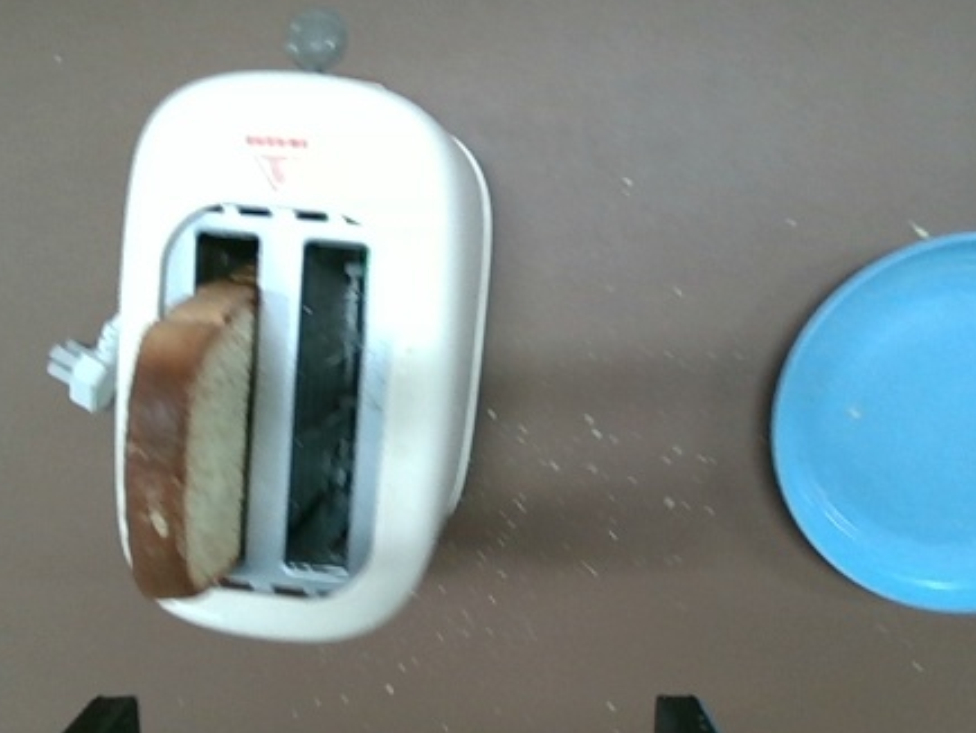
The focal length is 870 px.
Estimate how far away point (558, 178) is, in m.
0.465
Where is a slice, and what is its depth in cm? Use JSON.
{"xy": [190, 403], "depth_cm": 27.0}
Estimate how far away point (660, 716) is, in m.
0.145
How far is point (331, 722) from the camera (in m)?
0.525
